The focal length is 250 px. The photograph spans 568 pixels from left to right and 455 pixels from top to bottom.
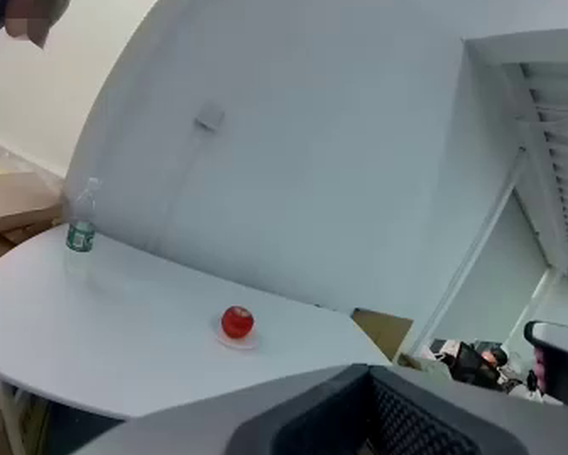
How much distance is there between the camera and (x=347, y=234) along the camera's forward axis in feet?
3.80

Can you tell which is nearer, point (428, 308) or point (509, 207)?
point (428, 308)

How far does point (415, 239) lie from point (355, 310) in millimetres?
538

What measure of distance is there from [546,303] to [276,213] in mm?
5626

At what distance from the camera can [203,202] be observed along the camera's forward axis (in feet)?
3.07

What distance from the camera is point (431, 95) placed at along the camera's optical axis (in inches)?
41.44

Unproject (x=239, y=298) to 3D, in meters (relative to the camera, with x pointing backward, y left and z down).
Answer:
(-0.847, 0.152, 0.230)

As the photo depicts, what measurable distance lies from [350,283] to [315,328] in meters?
0.48

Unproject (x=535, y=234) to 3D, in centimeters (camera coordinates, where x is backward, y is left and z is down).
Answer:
(-239.0, -338.7, 2.8)

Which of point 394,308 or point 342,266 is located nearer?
point 342,266

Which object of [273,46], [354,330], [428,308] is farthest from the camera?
[428,308]

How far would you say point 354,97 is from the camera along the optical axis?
96.2 cm

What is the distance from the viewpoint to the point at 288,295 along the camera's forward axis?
1.16 metres

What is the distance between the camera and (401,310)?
1.48 m

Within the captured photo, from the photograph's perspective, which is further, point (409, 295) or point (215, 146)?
point (409, 295)

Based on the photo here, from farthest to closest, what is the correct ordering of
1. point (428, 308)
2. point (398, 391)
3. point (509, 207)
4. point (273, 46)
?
point (509, 207)
point (428, 308)
point (273, 46)
point (398, 391)

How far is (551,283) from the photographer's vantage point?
306.1cm

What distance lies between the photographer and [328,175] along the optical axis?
1041 millimetres

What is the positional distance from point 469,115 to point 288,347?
1525mm

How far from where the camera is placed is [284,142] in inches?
37.41

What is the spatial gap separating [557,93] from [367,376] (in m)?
2.12

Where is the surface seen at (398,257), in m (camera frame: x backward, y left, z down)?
(-1.317, -0.630, 0.169)

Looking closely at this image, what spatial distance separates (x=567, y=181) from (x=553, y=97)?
1.23 m
